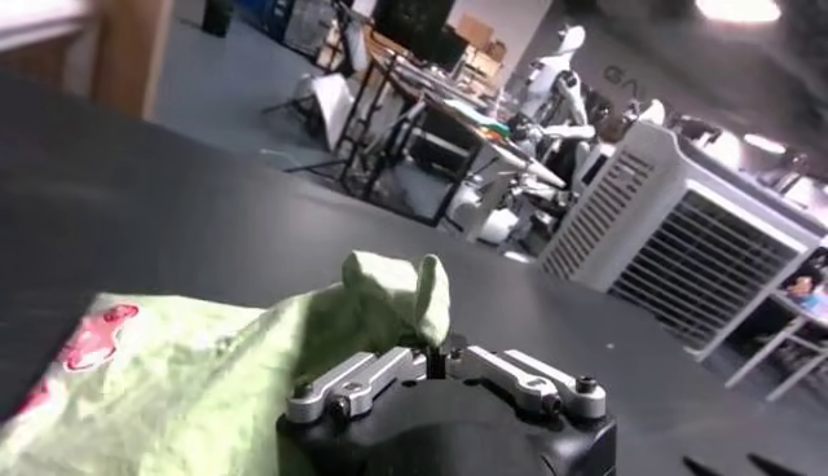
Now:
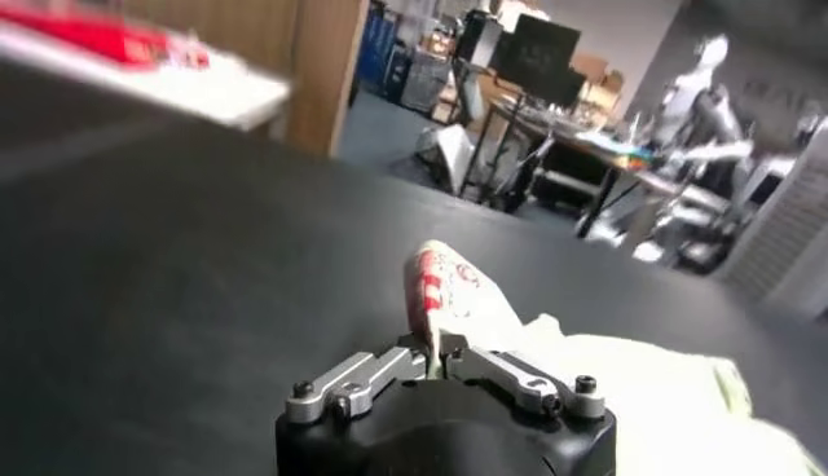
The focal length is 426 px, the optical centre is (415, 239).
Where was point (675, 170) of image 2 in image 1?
[534, 143]
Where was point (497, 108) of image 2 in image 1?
[377, 62]
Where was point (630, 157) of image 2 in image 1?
[490, 128]
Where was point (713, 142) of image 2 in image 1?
[568, 121]
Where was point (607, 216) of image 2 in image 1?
[477, 180]
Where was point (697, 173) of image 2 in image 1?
[554, 148]
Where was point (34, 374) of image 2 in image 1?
out of view
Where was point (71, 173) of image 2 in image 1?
out of view
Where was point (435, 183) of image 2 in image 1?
[310, 135]
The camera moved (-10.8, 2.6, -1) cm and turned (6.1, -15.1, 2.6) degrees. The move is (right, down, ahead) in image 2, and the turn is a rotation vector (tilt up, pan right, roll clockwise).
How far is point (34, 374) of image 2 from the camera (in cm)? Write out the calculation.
Same point in image 1: out of view, so can't triangulate
Depth by eye ≈ 18.9 cm
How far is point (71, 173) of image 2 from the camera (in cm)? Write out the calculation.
Same point in image 1: out of view, so can't triangulate
Depth by eye ≈ 34.1 cm
